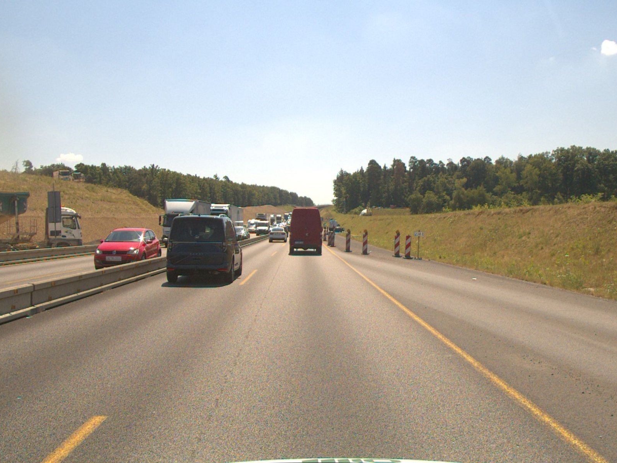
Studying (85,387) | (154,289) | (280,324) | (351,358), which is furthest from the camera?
(154,289)

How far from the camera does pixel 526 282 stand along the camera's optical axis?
18764 millimetres

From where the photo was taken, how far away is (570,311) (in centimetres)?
1193

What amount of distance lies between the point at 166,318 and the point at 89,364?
341cm

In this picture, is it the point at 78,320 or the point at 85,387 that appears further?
the point at 78,320

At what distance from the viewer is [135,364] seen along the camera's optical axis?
23.0ft

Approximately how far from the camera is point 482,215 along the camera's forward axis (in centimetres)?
4637

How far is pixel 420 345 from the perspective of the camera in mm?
8256

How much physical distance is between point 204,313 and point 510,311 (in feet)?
19.1

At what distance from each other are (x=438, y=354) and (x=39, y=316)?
6980 millimetres

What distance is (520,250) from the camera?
100 ft

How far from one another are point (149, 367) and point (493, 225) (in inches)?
1415

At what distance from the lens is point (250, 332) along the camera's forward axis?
9.18 meters

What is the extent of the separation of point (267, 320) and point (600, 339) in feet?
16.9

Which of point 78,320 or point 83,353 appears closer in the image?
point 83,353

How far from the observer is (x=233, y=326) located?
31.4 ft

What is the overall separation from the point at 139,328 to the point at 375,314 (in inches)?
162

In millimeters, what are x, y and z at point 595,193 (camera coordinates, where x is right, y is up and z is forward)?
(14876, 1898, 32014)

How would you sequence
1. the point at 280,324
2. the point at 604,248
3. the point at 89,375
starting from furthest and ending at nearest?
the point at 604,248 > the point at 280,324 > the point at 89,375

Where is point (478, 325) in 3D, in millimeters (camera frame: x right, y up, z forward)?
(2762, -1451, 10097)

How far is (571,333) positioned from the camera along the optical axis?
943 centimetres

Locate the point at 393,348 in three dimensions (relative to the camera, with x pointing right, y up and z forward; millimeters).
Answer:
(1104, -1450, 8081)

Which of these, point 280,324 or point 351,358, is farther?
point 280,324
